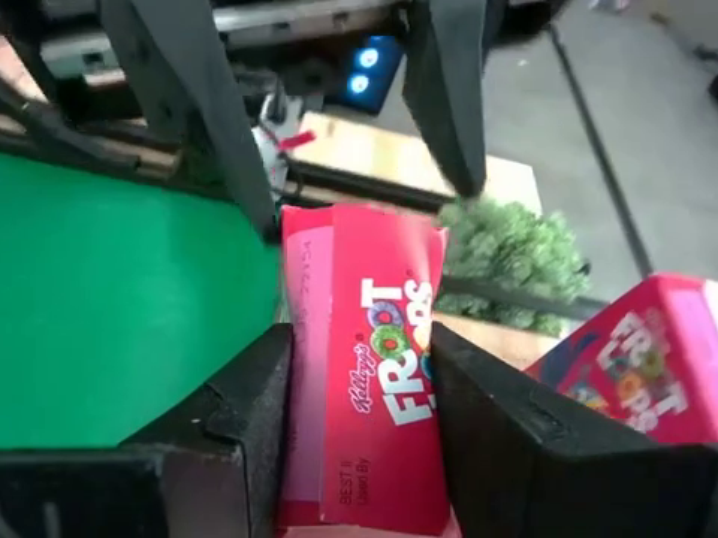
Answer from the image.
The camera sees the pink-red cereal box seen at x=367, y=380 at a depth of 90 millimetres.
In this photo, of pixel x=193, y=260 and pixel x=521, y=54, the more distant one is pixel x=521, y=54.
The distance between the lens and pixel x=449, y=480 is 90 millimetres.
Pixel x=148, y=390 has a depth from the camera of 372 millimetres.
